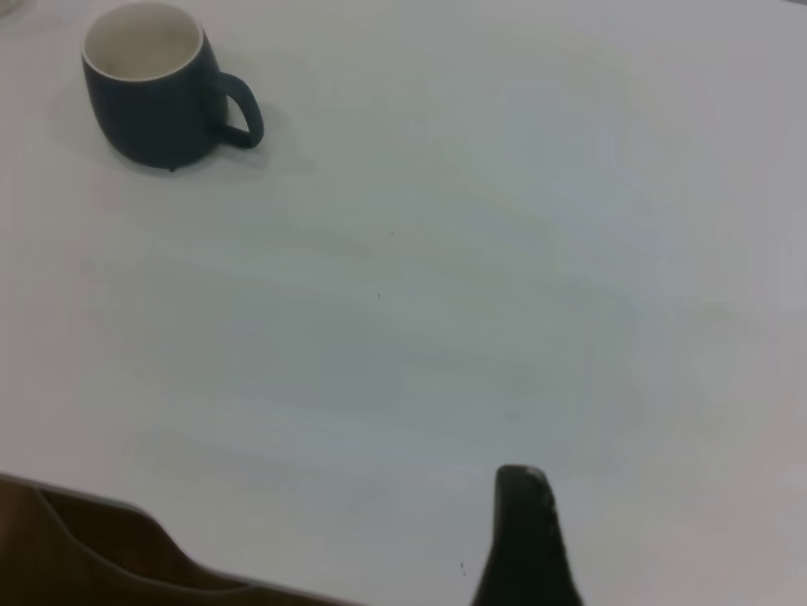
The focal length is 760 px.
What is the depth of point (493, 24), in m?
0.666
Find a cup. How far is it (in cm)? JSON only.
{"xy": [151, 114], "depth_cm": 52.1}
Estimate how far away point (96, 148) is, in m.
0.588
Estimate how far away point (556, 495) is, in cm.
46.6
